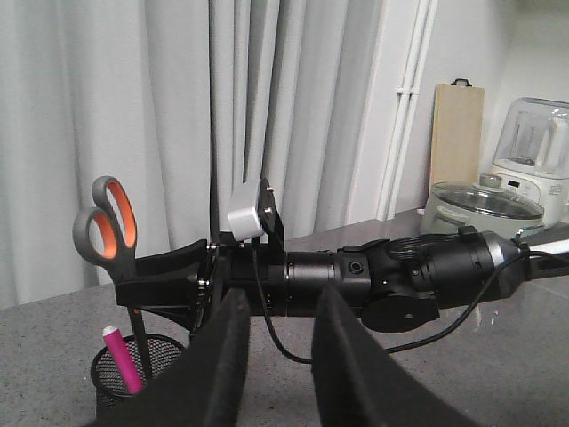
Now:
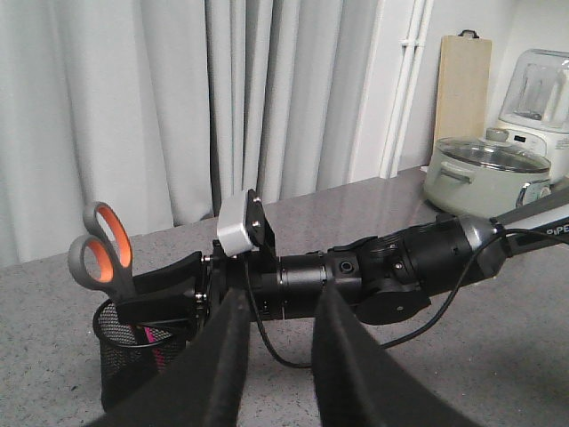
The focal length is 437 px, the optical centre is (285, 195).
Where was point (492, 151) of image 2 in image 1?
[486, 196]
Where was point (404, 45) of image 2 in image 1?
[399, 93]
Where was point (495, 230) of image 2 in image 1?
moved
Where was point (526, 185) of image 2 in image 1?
[520, 231]
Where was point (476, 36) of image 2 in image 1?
[468, 85]
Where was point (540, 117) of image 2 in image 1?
[532, 163]
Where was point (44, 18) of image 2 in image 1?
[57, 69]
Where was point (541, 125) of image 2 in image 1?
[534, 171]
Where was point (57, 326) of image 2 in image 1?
[53, 372]
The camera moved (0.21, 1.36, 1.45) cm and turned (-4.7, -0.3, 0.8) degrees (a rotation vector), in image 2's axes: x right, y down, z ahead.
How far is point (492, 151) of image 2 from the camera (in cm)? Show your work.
Same point in image 1: (486, 196)
Lens distortion: small
With the camera's turn undone = (486, 196) rotated by (4.7, 0.3, -0.8) degrees = (489, 157)
Disparity in y = 157 - 151 = 6 px, too small to triangulate
Depth: about 99.5 cm
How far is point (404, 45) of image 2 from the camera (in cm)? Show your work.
Same point in image 1: (399, 93)
Lens distortion: small
With the camera's turn undone = (399, 93) rotated by (4.7, 0.3, -0.8) degrees = (402, 53)
Disparity in y = 53 - 45 = 8 px, too small to triangulate
Depth: about 108.0 cm
